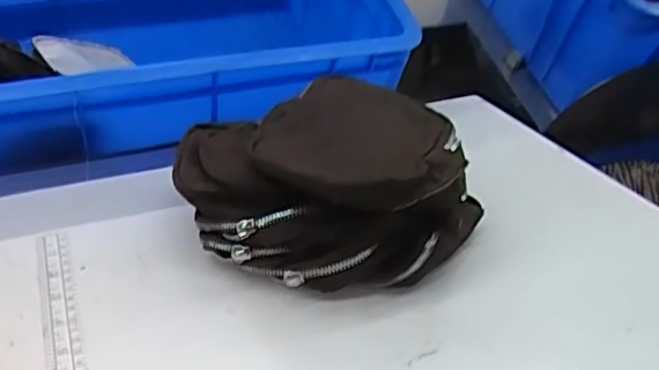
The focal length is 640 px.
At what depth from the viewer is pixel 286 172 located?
0.397 metres

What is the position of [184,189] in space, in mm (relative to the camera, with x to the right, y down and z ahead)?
(-97, 3, 429)

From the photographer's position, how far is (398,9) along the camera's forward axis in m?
0.610

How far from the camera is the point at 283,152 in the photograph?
414mm

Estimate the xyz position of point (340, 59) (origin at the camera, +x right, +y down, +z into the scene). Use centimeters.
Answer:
(1.0, -11.6, 59.5)

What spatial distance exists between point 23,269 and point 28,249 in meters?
0.024

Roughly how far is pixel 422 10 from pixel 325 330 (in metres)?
0.760

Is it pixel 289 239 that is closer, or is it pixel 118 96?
pixel 289 239

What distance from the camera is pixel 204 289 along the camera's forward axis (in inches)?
16.29

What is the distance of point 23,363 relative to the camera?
1.170 ft

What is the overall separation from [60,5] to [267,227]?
58.1cm

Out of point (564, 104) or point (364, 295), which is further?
point (564, 104)

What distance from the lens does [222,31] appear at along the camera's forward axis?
0.876 meters

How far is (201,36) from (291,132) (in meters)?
0.481

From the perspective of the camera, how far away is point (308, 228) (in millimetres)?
400

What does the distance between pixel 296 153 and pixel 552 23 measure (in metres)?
0.579

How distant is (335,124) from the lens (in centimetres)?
42.3

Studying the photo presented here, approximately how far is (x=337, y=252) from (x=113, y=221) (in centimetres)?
19.1

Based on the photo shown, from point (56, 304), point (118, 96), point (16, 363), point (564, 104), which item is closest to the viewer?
point (16, 363)

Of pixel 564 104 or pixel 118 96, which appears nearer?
pixel 118 96

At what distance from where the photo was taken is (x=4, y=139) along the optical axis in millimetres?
524

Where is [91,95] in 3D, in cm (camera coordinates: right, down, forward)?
(-19.2, -7.3, 52.2)

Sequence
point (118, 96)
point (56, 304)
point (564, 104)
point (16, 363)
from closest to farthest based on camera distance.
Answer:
point (16, 363)
point (56, 304)
point (118, 96)
point (564, 104)
